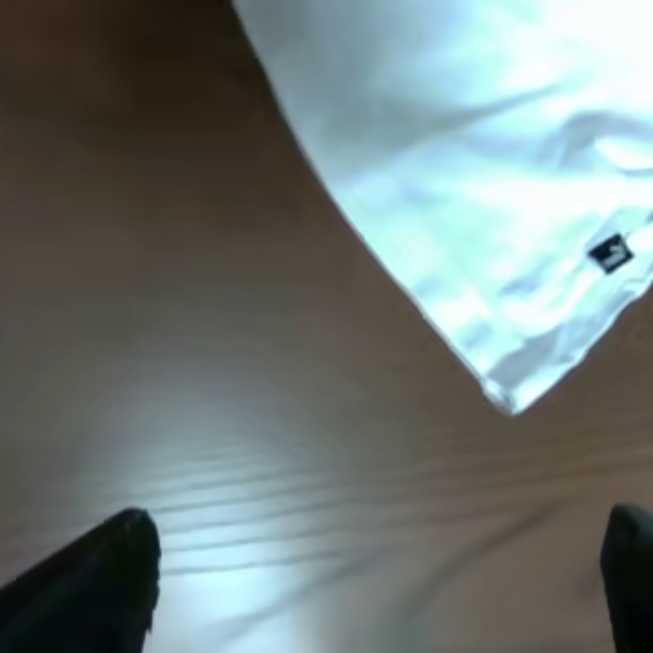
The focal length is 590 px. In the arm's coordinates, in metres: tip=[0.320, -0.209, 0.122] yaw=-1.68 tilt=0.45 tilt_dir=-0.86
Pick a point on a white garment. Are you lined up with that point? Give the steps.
White garment: pixel (523, 127)
Going straight down, the gripper lands at: (257, 374)
Gap right in the picture ≈ 0.104 m
Gap up in the picture ≈ 0.094 m
Picture right, in the arm's axes = (cos(yaw), sin(yaw)) = (cos(-1.68), sin(-1.68)) = (-0.109, -0.994)
Picture up, in the arm's axes = (-sin(yaw), cos(yaw)) = (0.994, -0.109)
Move = gap right × picture right + gap up × picture up = 0.104 × (-0.109, -0.994) + 0.094 × (0.994, -0.109) = (0.082, -0.114) m
New position = tip + move = (0.320, -0.209) + (0.082, -0.114) = (0.402, -0.323) m
Length of the move = √(0.082² + (-0.114)²) = 0.140 m
Lined up (within 0.02 m)? 0.140 ≥ 0.02, so no
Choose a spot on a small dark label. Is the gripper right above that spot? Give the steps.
Small dark label: pixel (612, 254)
Going straight down, the gripper lands at: (257, 374)
Gap right in the picture ≈ 0.149 m
Gap up in the picture ≈ 0.045 m
Picture right, in the arm's axes = (cos(yaw), sin(yaw)) = (cos(-1.68), sin(-1.68)) = (-0.109, -0.994)
Picture up, in the arm's axes = (-sin(yaw), cos(yaw)) = (0.994, -0.109)
Move = gap right × picture right + gap up × picture up = 0.149 × (-0.109, -0.994) + 0.045 × (0.994, -0.109) = (0.028, -0.153) m
New position = tip + move = (0.320, -0.209) + (0.028, -0.153) = (0.348, -0.362) m
Length of the move = √(0.028² + (-0.153)²) = 0.156 m
Lined up (within 0.02 m)? 0.156 ≥ 0.02, so no
